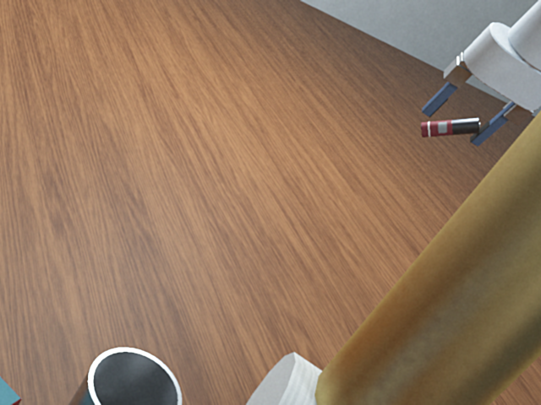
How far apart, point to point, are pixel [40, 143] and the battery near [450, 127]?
0.51 m.
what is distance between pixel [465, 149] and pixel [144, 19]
1.23 m.
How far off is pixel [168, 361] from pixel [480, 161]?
1.72 m.
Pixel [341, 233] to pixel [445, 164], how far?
0.87 m.
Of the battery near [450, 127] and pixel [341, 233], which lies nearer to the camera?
The battery near [450, 127].
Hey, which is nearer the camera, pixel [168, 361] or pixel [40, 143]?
Pixel [168, 361].
